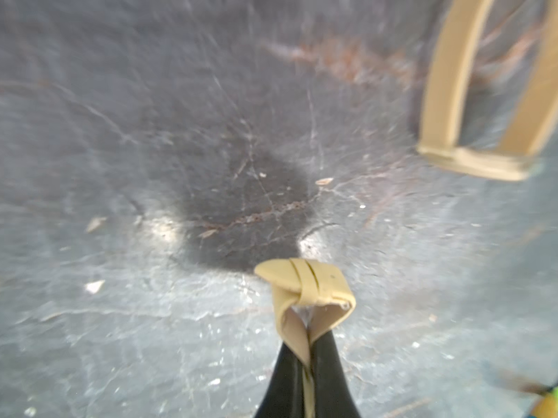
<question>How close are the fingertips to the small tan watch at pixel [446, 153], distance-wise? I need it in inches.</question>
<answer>Roughly 3.6 inches.</answer>
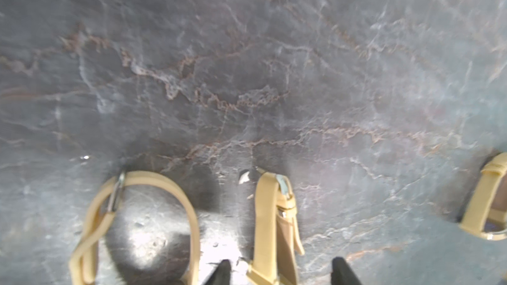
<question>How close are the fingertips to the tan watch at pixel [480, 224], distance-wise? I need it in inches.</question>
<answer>Roughly 8.5 inches.</answer>
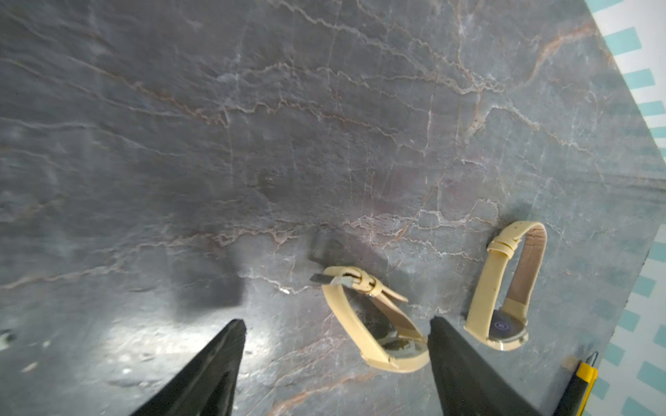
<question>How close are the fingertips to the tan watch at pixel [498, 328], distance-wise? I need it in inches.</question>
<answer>Roughly 5.5 inches.</answer>
